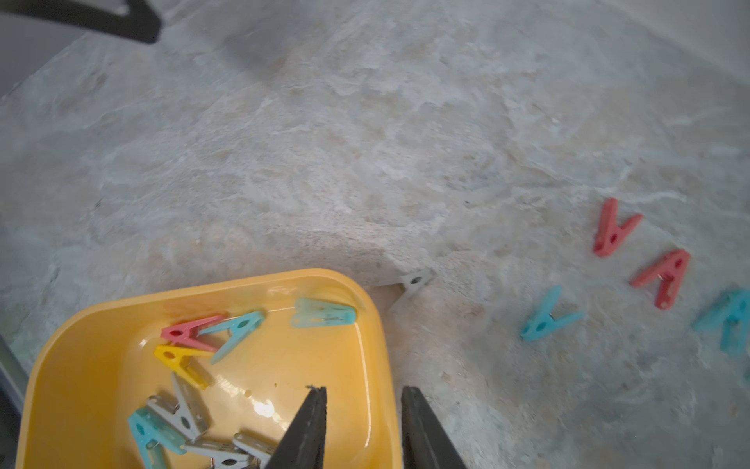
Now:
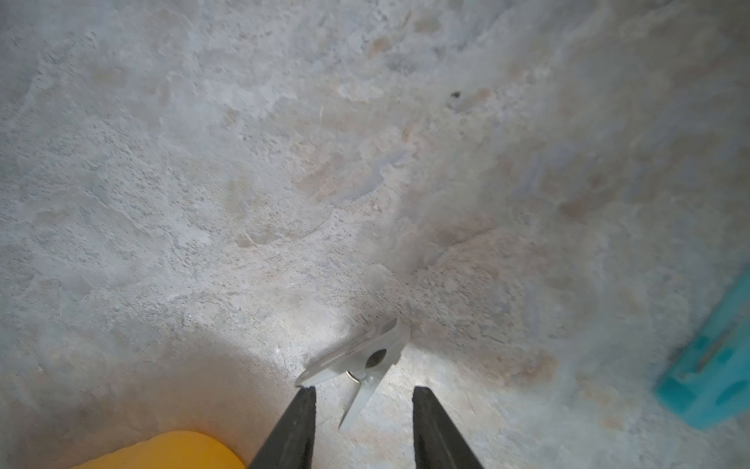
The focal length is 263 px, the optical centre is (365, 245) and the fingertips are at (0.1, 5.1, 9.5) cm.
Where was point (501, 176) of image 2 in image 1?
[476, 232]
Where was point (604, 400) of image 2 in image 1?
[501, 333]
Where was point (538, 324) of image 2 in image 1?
[481, 292]
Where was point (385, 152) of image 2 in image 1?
[438, 209]
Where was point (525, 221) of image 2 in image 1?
[482, 250]
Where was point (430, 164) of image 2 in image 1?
[453, 219]
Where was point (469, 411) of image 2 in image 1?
[446, 327]
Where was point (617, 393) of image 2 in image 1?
[506, 331]
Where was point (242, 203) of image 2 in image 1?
[373, 204]
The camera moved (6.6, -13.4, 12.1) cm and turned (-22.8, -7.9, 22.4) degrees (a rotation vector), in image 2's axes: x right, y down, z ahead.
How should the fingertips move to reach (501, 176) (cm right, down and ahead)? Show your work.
Match in image 1: (476, 232)
Lens distortion: small
Corrected for the turn = (476, 232) rotated by (22.8, 7.9, -22.4) degrees = (502, 54)
Shift in y = 54 - 176 = -122 px
Pixels from centre = 54 - 245 = -191 px
Depth = (focal length * move down - pixels from centre * move ahead) / shift = (263 * (-13.4) - (-191) * 12.1) / (-122) = (-3524.2 - (-2311.1)) / (-122) = -1213.1 / (-122) = 9.9 cm
Right of the camera = (x - centre x) * depth / focal length = (501 - 365) * 9.9 / 263 = 5.1 cm
Down from the camera = (y - centre y) * depth / focal length = (176 - 245) * 9.9 / 263 = -2.6 cm
From the fingertips = (right, down, depth) - fingertips = (5.1, -2.6, 9.9) - (0.1, 5.1, 9.5) = (5.0, -7.7, 0.4) cm
Is that point where the fingertips would close? no
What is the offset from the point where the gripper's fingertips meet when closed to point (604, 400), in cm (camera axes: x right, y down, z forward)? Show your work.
Match in image 1: (501, 333)
Lens distortion: small
Corrected for the turn = (501, 333) rotated by (22.8, 7.9, -22.4) degrees = (553, 161)
Shift in y = 161 - 400 = -239 px
Pixels from centre = 161 - 245 = -84 px
Depth = (focal length * move down - pixels from centre * move ahead) / shift = (263 * (-13.4) - (-84) * 12.1) / (-239) = (-3524.2 - (-1016.4)) / (-239) = -2507.8 / (-239) = 10.5 cm
Right of the camera ~ 9.6 cm
Down from the camera ~ 5.8 cm
From the fingertips = (right, down, depth) - fingertips = (9.6, 5.8, 10.5) - (0.1, 5.1, 9.5) = (9.5, 0.7, 1.0) cm
Is that point where the fingertips would close? no
